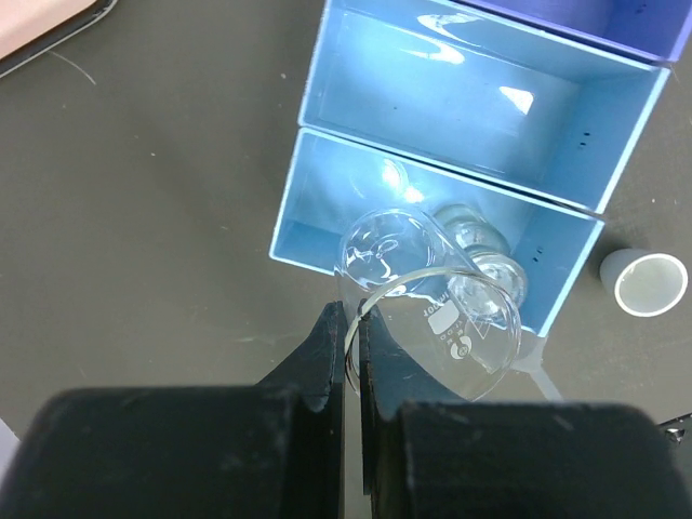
From the viewpoint of this photo, pixel (647, 162) is twenty-nine centimetres away.
The distance between the lens and pixel (172, 266) is thirty-two centimetres.
The distance between the camera and pixel (247, 230) comes out to thirty-one centimetres.
A straight line from pixel (172, 266) to pixel (447, 209) would be twenty-one centimetres long.
Pixel (4, 338) has a depth from the camera of thirty-four centimetres.
In this image, the depth of pixel (325, 152) is roughly twenty-nine centimetres.
Along the camera's viewing axis, pixel (447, 209) is thirty centimetres out.
The z-distance from the camera to pixel (410, 143) is twenty-eight centimetres.
